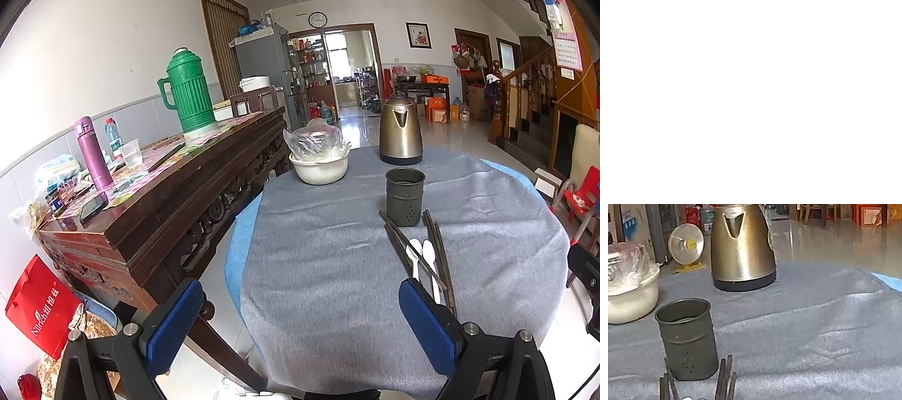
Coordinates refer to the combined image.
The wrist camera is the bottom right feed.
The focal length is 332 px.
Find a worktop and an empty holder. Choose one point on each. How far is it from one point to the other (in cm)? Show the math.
Worktop: pixel (842, 383), depth ~ 37.9 cm
Empty holder: pixel (687, 338), depth ~ 37.1 cm
Difference across the image ~ 18.8 cm
Depth difference = 37.9 - 37.1 = 0.8 cm
Straight-line distance = sqrt(difference across the image**2 + depth difference**2) = sqrt(18.8**2 + 0.8**2) = 18.8 cm
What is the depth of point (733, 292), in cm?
58.3
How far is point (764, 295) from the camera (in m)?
0.565
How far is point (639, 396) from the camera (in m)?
0.382
